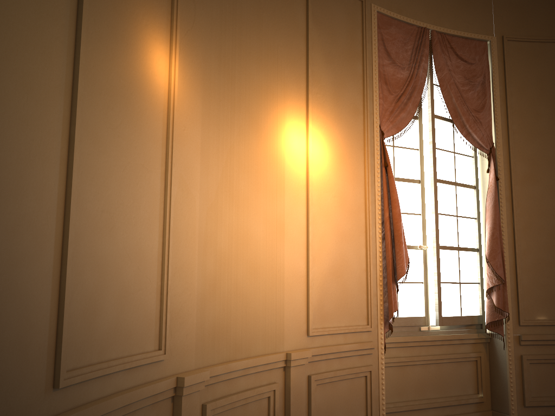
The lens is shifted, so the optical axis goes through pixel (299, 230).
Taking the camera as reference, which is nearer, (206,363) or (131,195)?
(131,195)

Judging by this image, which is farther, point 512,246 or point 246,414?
point 512,246

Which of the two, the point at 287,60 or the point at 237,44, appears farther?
the point at 287,60

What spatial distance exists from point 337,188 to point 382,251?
2.42ft

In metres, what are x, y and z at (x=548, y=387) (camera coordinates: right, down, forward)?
(2.25, 1.43, 4.35)

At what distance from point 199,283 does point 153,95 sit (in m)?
0.94

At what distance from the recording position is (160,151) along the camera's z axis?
7.27 feet

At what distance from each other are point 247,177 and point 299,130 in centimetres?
72

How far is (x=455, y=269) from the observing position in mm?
4465

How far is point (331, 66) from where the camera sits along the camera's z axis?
3.79 m

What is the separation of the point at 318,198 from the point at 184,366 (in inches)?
65.6

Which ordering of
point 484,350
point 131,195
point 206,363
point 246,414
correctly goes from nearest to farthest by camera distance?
point 131,195 → point 206,363 → point 246,414 → point 484,350

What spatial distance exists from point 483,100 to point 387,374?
271 cm

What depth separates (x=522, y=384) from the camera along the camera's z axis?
4.32 metres

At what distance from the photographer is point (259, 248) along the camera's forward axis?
3.00 metres

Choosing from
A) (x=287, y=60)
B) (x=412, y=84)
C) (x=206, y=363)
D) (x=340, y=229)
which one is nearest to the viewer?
(x=206, y=363)

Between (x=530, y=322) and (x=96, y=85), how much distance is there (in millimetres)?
4118

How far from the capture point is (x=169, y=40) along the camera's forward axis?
2.33 m

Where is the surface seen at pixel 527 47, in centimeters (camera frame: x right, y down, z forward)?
(226, -181, 477)

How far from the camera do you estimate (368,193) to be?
12.8 ft

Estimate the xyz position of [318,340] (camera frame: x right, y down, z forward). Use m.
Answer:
(0.14, 0.78, 3.41)

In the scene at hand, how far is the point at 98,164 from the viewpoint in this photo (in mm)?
1780

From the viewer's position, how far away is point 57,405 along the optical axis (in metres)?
1.52
